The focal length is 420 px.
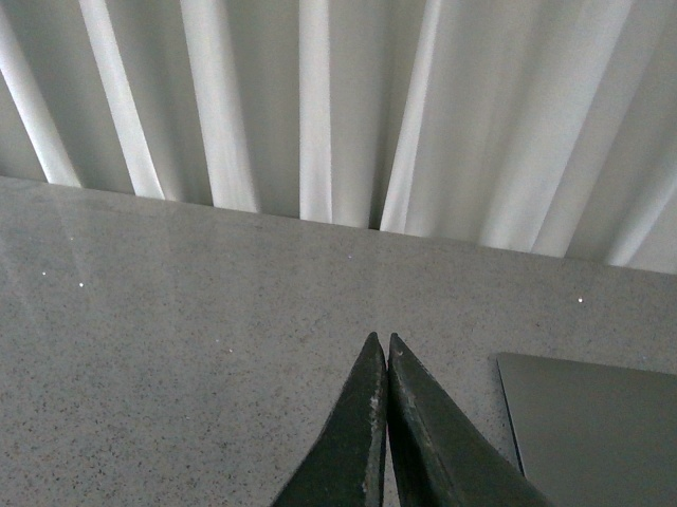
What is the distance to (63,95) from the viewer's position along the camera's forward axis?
63.7 centimetres

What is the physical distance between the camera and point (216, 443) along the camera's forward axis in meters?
0.352

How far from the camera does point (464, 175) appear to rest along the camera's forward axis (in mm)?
603

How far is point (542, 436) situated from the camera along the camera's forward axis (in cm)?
37.2

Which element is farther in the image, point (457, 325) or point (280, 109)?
point (280, 109)

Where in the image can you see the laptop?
[592,433]

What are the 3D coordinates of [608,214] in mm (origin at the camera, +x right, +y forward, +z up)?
(393, 607, 65)

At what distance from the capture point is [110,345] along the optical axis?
432 millimetres

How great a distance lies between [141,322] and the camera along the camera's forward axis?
1.521ft

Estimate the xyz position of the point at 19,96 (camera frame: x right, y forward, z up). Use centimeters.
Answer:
(-47.5, 62.4, 24.4)

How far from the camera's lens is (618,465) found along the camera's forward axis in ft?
1.169

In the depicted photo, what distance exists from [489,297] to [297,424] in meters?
0.302

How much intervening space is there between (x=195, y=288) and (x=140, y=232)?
167 millimetres

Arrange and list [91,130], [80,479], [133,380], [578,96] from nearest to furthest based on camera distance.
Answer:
1. [80,479]
2. [133,380]
3. [578,96]
4. [91,130]

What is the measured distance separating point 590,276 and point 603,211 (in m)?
0.096

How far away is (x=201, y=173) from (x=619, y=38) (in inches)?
22.73

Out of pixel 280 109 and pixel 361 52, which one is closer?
pixel 361 52

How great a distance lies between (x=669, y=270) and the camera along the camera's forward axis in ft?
2.035
